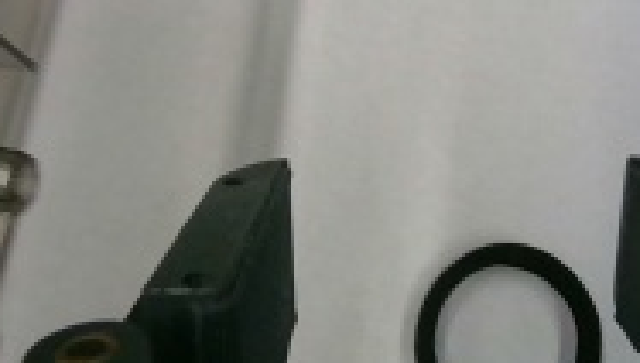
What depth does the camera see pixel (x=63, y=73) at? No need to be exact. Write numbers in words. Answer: Two hundred ten millimetres
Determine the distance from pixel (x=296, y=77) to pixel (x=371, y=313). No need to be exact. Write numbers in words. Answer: Sixty-five millimetres
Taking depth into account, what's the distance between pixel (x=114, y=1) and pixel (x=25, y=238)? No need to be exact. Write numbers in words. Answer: Sixty-eight millimetres
